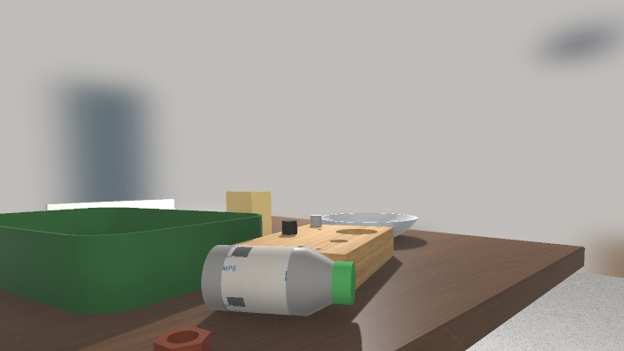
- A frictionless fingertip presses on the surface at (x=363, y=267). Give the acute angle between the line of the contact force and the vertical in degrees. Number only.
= 90
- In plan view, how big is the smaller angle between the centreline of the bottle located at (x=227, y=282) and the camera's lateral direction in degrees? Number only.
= 13
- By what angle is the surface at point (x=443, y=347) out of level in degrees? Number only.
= 90
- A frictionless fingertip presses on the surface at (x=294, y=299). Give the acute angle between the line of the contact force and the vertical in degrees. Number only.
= 75
